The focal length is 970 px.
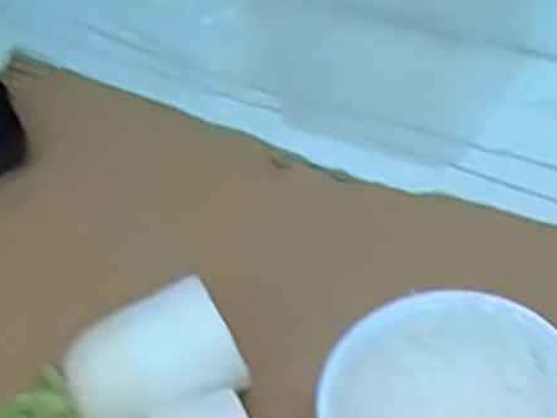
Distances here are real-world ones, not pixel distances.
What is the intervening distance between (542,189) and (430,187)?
67 mm

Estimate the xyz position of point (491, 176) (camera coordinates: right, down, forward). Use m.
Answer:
(0.128, -0.020, 0.577)

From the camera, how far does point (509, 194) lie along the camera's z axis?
0.57 meters

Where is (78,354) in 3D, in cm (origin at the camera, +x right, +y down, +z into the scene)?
(-9.1, 6.7, 45.7)

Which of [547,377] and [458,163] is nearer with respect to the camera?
[547,377]

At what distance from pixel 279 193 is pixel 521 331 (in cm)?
20.7

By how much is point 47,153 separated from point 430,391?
0.31 metres

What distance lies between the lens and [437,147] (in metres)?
0.59

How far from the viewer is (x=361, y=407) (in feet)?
1.33

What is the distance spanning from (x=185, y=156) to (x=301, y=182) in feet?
0.23

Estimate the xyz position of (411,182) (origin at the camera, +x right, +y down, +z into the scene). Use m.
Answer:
(0.079, -0.016, 0.577)

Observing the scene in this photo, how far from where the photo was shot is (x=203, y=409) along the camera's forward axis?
0.42 m

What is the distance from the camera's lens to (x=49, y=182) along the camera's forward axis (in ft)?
1.95

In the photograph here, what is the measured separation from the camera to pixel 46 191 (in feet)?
1.95

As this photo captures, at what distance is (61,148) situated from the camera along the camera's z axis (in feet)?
1.99

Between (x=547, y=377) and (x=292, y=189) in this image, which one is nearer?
(x=547, y=377)

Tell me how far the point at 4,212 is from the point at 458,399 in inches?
12.44

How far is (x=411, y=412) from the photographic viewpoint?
15.57 inches

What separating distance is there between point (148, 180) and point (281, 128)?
10.4 centimetres

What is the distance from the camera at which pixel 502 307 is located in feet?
1.44
